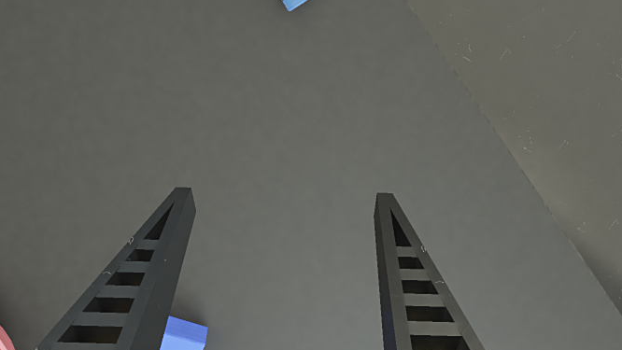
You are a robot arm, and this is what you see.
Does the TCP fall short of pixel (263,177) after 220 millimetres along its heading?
No.
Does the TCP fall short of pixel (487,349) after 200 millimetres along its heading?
No.
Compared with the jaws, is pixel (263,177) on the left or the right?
Left.
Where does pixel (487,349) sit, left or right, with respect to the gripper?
Right.
